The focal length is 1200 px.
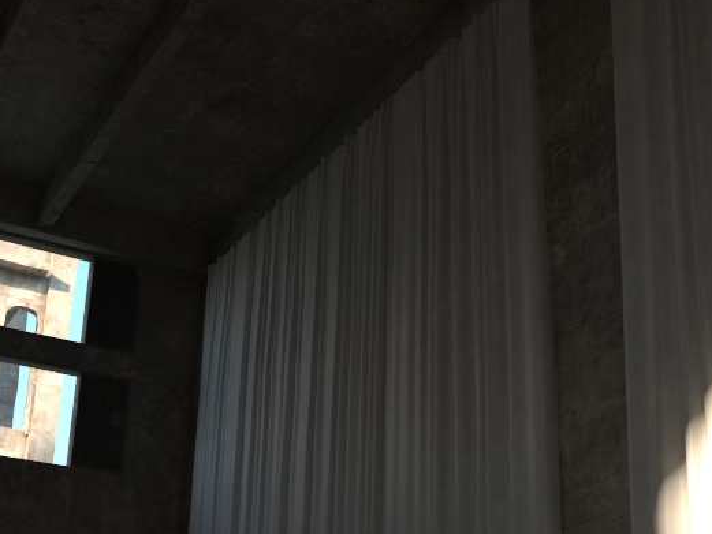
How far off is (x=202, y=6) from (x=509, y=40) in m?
3.14

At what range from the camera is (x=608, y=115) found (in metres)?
10.0

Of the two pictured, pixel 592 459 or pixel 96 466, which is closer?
pixel 592 459

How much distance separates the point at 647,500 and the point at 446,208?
4.36 metres

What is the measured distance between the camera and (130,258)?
17547 millimetres

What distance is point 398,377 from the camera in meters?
11.8

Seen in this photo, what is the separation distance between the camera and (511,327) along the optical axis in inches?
401

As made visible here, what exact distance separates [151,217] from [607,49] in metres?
9.04

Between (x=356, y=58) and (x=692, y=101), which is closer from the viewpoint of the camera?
(x=692, y=101)

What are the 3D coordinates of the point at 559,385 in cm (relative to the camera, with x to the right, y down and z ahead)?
(166, 97, 968)

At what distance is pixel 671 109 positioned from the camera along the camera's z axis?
8965 mm

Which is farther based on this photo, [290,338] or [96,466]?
[96,466]

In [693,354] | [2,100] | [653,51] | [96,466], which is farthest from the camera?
[96,466]

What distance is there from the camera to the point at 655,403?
831cm

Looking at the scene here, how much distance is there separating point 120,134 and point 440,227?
5669 millimetres

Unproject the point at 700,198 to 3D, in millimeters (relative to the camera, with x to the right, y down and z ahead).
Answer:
(2437, -480, 8504)

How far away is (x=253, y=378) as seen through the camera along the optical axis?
49.1ft

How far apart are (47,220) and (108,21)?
401 centimetres

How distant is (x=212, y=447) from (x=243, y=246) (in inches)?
109

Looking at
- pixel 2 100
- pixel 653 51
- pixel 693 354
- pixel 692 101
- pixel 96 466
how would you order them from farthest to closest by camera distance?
pixel 96 466
pixel 2 100
pixel 653 51
pixel 692 101
pixel 693 354

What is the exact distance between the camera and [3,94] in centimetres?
1497

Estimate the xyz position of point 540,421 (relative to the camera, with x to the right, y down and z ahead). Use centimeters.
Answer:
(148, 124, 951)

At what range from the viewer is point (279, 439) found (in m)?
13.9
